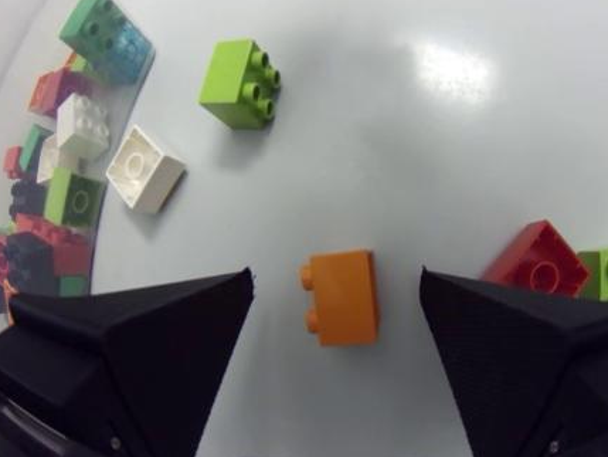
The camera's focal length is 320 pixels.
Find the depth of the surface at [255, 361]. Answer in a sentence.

The distance from the camera to the surface at [255, 361] comes out to 14.2 centimeters.

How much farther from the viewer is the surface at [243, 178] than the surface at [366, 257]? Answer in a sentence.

In this image, the surface at [243, 178] is behind the surface at [366, 257] by roughly 4.8 centimeters.

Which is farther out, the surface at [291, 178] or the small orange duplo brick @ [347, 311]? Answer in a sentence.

Given the surface at [291, 178] and the small orange duplo brick @ [347, 311], the farther one from the lens is the surface at [291, 178].

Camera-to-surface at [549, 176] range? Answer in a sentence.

From the viewpoint of this photo, the surface at [549, 176] is 11.1 centimeters away.

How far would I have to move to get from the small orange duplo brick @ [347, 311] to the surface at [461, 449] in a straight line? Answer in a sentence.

The distance separating the small orange duplo brick @ [347, 311] and the surface at [461, 449] is roughly 10.0 centimeters.

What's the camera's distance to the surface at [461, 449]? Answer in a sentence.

The depth of the surface at [461, 449] is 11.4 centimeters.

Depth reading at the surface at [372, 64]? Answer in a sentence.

The photo places the surface at [372, 64] at a depth of 13.6 centimeters.

